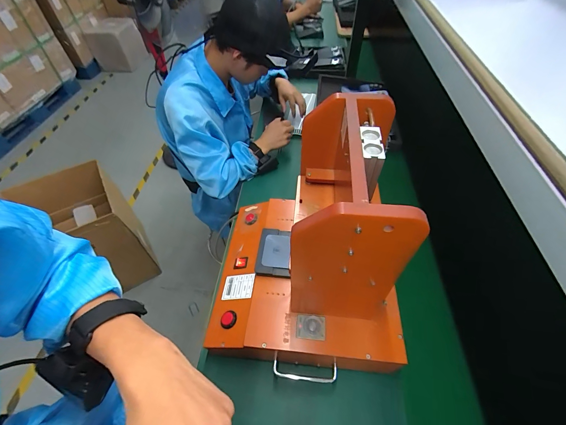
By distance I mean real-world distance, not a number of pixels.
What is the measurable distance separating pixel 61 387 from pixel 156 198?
5.909 ft

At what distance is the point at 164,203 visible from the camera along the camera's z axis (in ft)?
6.257

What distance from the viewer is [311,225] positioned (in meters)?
0.293

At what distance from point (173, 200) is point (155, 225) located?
0.726 ft

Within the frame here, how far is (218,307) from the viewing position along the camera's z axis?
0.529 meters

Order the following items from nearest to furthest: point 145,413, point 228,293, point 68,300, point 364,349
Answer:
point 145,413
point 68,300
point 364,349
point 228,293

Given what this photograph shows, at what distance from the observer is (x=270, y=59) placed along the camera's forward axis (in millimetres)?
714

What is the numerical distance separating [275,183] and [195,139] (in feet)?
1.109

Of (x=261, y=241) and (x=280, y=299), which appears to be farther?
(x=261, y=241)

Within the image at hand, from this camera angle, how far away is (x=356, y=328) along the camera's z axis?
0.467m

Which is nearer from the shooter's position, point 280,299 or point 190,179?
point 280,299

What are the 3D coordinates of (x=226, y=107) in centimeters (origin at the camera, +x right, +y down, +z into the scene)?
(-17.1, -32.0, 83.1)

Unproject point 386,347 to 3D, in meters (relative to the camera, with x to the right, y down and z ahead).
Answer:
(0.170, 0.220, 0.448)

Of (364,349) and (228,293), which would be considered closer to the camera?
(364,349)

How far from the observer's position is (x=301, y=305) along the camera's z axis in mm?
465

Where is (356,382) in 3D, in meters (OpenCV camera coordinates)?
(0.136, 0.312, 0.502)

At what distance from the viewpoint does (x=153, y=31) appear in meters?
1.378

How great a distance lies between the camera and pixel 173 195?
76.21 inches

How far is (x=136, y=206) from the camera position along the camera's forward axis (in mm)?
1863

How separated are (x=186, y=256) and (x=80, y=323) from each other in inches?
56.94

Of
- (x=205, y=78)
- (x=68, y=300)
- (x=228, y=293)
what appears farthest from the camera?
(x=205, y=78)

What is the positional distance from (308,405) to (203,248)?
1311 millimetres

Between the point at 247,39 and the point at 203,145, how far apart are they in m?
0.294
